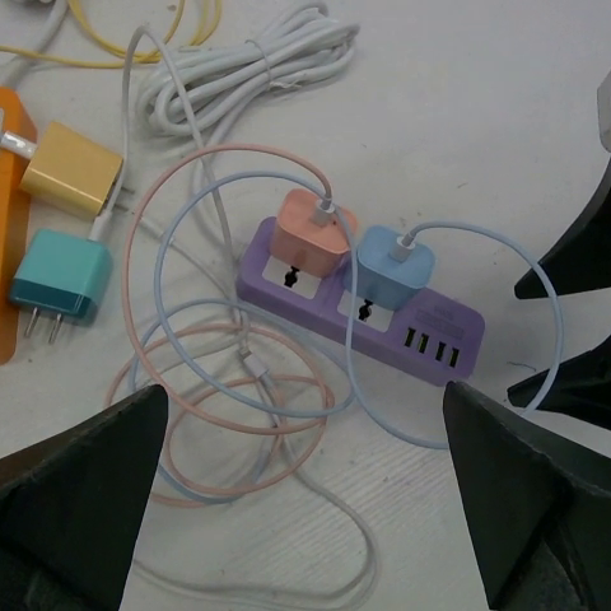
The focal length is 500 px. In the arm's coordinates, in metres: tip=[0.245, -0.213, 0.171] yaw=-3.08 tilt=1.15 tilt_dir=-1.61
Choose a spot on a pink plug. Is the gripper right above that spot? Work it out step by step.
Pink plug: at (313, 229)
Where the gripper would land: (260, 425)
Gap right in the picture ≈ 0.018 m
Gap up in the picture ≈ 0.097 m
Picture right, in the arm's axes = (cos(yaw), sin(yaw)) = (cos(-3.08), sin(-3.08)) = (-0.998, -0.062)
Picture up, in the arm's axes = (-sin(yaw), cos(yaw)) = (0.062, -0.998)
Move = gap right × picture right + gap up × picture up = 0.018 × (-0.998, -0.062) + 0.097 × (0.062, -0.998) = (-0.012, -0.098) m
Goal = tip + move = (0.245, -0.213) + (-0.012, -0.098) = (0.233, -0.311) m
Length of the move = √((-0.012)² + (-0.098)²) = 0.099 m
Lined up (within 0.02 m)? 0.099 ≥ 0.02, so no
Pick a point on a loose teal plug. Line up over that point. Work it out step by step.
Loose teal plug: at (59, 280)
Where the gripper would land: (260, 425)
Gap right in the picture ≈ -0.114 m
Gap up in the picture ≈ 0.073 m
Picture right, in the arm's axes = (cos(yaw), sin(yaw)) = (cos(-3.08), sin(-3.08)) = (-0.998, -0.062)
Picture up, in the arm's axes = (-sin(yaw), cos(yaw)) = (0.062, -0.998)
Move = gap right × picture right + gap up × picture up = -0.114 × (-0.998, -0.062) + 0.073 × (0.062, -0.998) = (0.118, -0.066) m
Goal = tip + move = (0.245, -0.213) + (0.118, -0.066) = (0.363, -0.279) m
Length of the move = √(0.118² + (-0.066)²) = 0.135 m
Lined up before the move (within 0.02 m)? 0.135 ≥ 0.02, so no
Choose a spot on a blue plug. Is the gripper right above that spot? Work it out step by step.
Blue plug: at (396, 266)
Where the gripper would land: (260, 425)
Gap right in the picture ≈ 0.063 m
Gap up in the picture ≈ 0.080 m
Picture right, in the arm's axes = (cos(yaw), sin(yaw)) = (cos(-3.08), sin(-3.08)) = (-0.998, -0.062)
Picture up, in the arm's axes = (-sin(yaw), cos(yaw)) = (0.062, -0.998)
Move = gap right × picture right + gap up × picture up = 0.063 × (-0.998, -0.062) + 0.080 × (0.062, -0.998) = (-0.058, -0.084) m
Goal = tip + move = (0.245, -0.213) + (-0.058, -0.084) = (0.187, -0.297) m
Length of the move = √((-0.058)² + (-0.084)²) = 0.102 m
Lined up (within 0.02 m)? 0.102 ≥ 0.02, so no
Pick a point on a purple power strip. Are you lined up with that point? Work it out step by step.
Purple power strip: at (358, 312)
Where the gripper would land: (260, 425)
Gap right in the picture ≈ 0.054 m
Gap up in the picture ≈ 0.067 m
Picture right, in the arm's axes = (cos(yaw), sin(yaw)) = (cos(-3.08), sin(-3.08)) = (-0.998, -0.062)
Picture up, in the arm's axes = (-sin(yaw), cos(yaw)) = (0.062, -0.998)
Move = gap right × picture right + gap up × picture up = 0.054 × (-0.998, -0.062) + 0.067 × (0.062, -0.998) = (-0.050, -0.070) m
Goal = tip + move = (0.245, -0.213) + (-0.050, -0.070) = (0.195, -0.283) m
Length of the move = √((-0.050)² + (-0.070)²) = 0.086 m
Lined up (within 0.02 m)? 0.086 ≥ 0.02, so no
